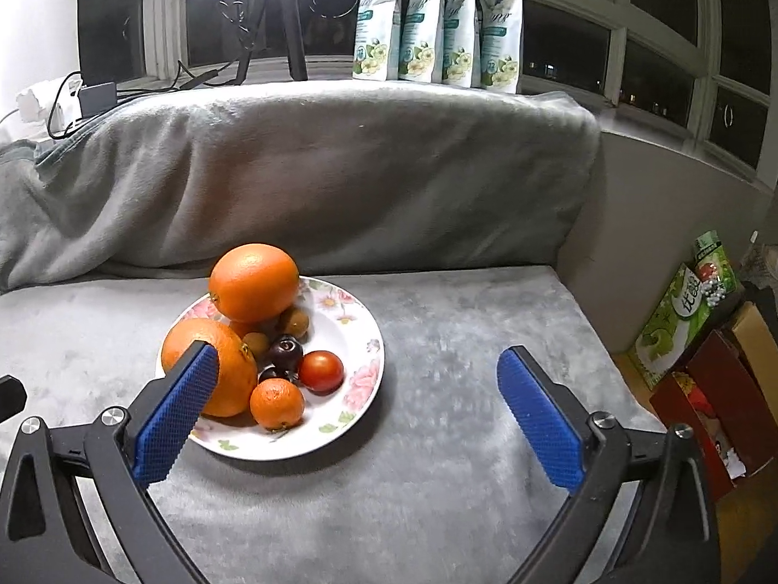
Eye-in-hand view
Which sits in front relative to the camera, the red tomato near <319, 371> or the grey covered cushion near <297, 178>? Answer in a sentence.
When the red tomato near <319, 371> and the grey covered cushion near <297, 178> are compared by distance to the camera, the closer is the red tomato.
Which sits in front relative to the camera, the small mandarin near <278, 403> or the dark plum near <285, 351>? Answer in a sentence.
When the small mandarin near <278, 403> and the dark plum near <285, 351> are compared by distance to the camera, the closer is the small mandarin.
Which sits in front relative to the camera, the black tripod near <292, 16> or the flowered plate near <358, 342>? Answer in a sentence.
When the black tripod near <292, 16> and the flowered plate near <358, 342> are compared by distance to the camera, the closer is the flowered plate.
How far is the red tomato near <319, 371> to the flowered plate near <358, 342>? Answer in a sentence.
The flowered plate near <358, 342> lies at a distance from the red tomato near <319, 371> of about 4.2 cm.
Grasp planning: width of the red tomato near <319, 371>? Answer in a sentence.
The physical width of the red tomato near <319, 371> comes out to 3.3 cm.
